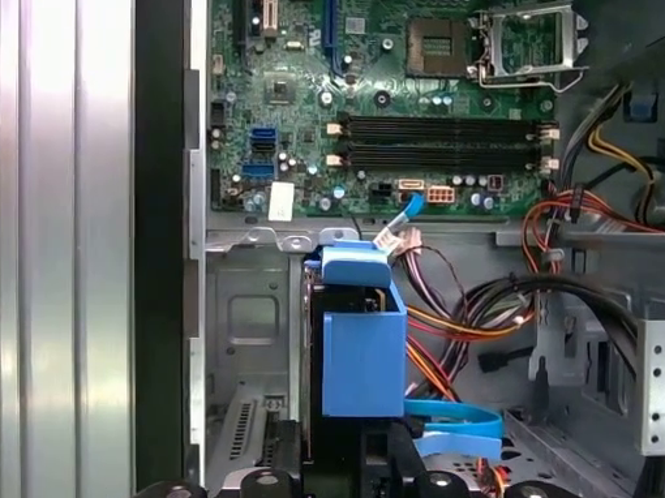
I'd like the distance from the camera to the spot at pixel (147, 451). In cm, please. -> ~20.2cm.
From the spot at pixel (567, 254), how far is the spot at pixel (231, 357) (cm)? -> ~24.6cm.
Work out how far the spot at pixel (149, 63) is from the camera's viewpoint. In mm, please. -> ~195mm.
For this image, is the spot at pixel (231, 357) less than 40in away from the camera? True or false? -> True.
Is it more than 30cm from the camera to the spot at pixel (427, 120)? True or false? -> True.
